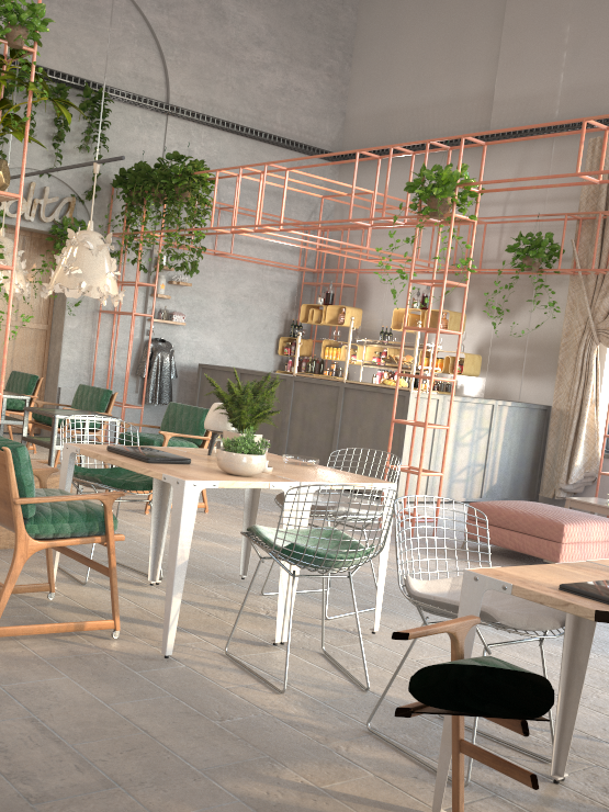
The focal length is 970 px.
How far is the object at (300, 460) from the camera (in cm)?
560.9
